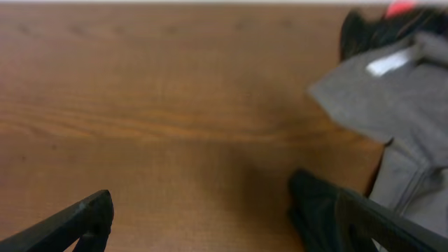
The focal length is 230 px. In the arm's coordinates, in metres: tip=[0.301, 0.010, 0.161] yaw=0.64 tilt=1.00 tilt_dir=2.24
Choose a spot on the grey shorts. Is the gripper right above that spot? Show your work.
Grey shorts: pixel (406, 97)
Where the gripper would land: (228, 246)
Gap right in the image ≈ 0.247 m
Gap up in the image ≈ 0.180 m
Image right, in the arm's axes = (cos(yaw), sin(yaw)) = (cos(0.64), sin(0.64)) = (0.802, 0.597)
Image up, in the arm's axes = (-sin(yaw), cos(yaw)) = (-0.597, 0.802)
Move = gap right × image right + gap up × image up = 0.247 × (0.802, 0.597) + 0.180 × (-0.597, 0.802) = (0.091, 0.292) m
New position = tip + move = (0.301, 0.010) + (0.091, 0.292) = (0.392, 0.302) m
Distance to move = √(0.091² + 0.292²) = 0.306 m
Lined up (within 0.02 m)? 0.306 ≥ 0.02, so no
